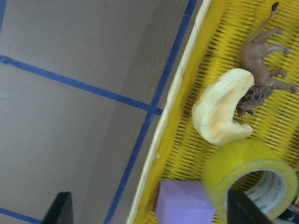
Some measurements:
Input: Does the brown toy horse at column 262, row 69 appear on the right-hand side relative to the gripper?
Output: Yes
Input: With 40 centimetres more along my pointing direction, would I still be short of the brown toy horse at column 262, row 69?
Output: No
